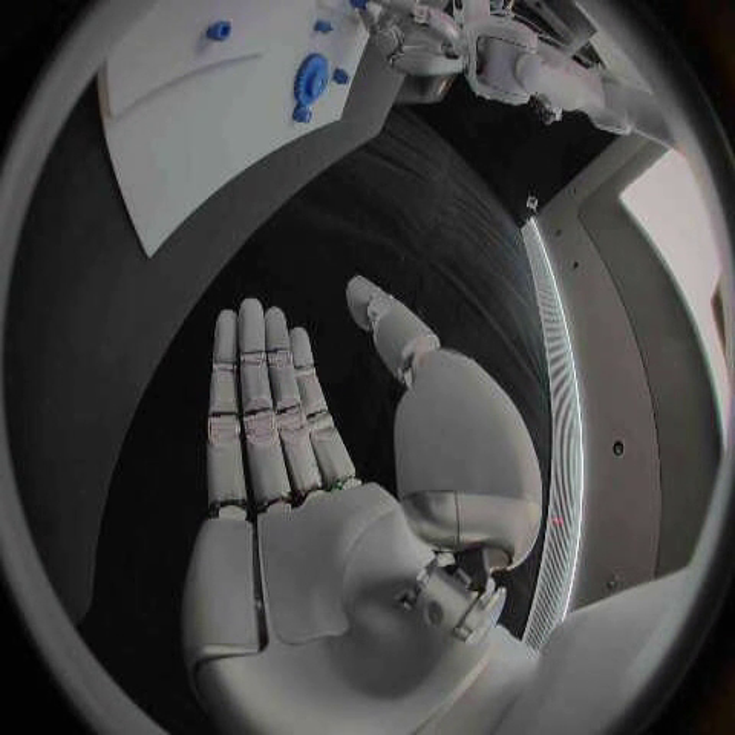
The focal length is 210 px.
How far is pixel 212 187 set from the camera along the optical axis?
0.151 meters

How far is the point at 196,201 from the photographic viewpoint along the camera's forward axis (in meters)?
0.141

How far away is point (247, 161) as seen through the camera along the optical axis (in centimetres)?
17.7
